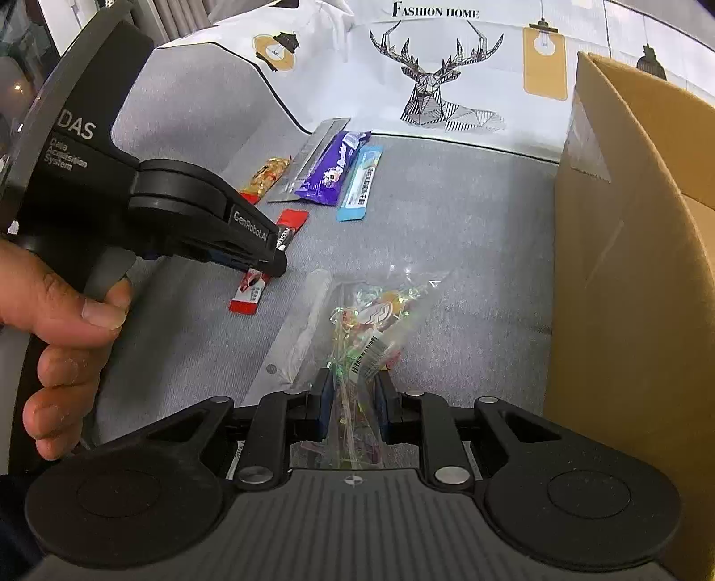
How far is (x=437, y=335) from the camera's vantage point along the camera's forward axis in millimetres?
199

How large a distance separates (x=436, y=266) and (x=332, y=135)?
210 mm

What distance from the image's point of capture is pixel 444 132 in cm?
32.8

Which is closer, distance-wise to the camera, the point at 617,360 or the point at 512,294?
the point at 617,360

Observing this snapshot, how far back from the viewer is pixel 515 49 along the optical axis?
31.1 centimetres

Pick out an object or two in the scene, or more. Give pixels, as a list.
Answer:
- clear candy bag (370,322)

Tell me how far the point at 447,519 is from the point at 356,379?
0.094 meters

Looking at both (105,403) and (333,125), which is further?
(333,125)

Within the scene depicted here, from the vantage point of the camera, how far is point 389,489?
0.177 ft

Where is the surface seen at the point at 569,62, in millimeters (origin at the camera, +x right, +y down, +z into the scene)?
(284, -313, 287)

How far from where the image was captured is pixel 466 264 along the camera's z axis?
0.227 m

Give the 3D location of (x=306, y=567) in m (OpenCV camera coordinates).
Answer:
(-0.007, 0.037, 0.035)

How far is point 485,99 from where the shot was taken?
34.1 cm

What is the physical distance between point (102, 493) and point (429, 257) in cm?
22.7

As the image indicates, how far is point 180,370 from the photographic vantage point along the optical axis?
0.686 ft

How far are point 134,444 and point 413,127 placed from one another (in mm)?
383

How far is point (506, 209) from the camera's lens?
0.827ft

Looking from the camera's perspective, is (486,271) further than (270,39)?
No
